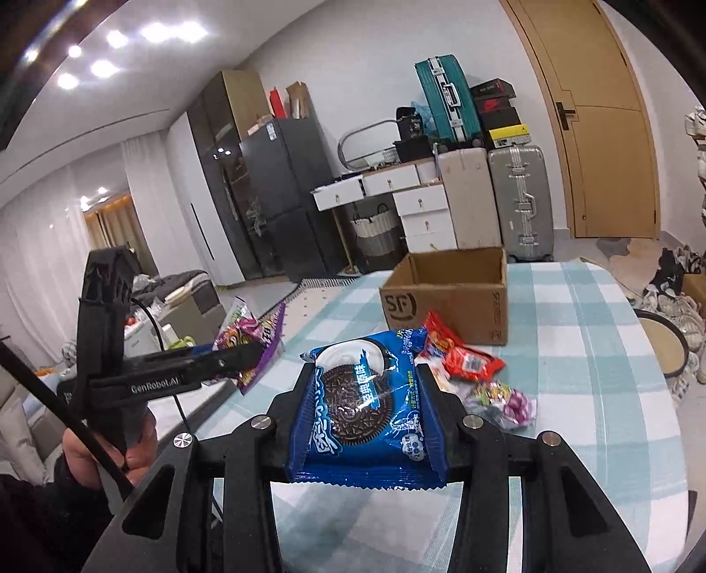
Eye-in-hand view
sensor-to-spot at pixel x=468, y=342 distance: 45 cm
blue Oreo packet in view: 1
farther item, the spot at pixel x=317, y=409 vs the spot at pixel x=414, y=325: The spot at pixel x=414, y=325
